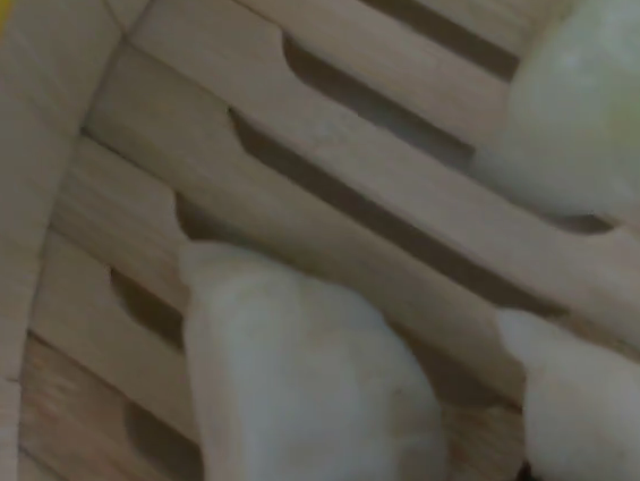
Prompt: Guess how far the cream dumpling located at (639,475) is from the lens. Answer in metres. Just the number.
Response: 0.115

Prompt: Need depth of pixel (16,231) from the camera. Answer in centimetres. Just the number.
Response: 14.8

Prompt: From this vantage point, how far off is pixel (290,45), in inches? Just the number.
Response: 6.2

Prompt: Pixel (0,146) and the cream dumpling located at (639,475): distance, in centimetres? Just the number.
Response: 9.1

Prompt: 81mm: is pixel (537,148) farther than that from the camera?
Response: Yes.

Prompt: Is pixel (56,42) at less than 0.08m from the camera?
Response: No.

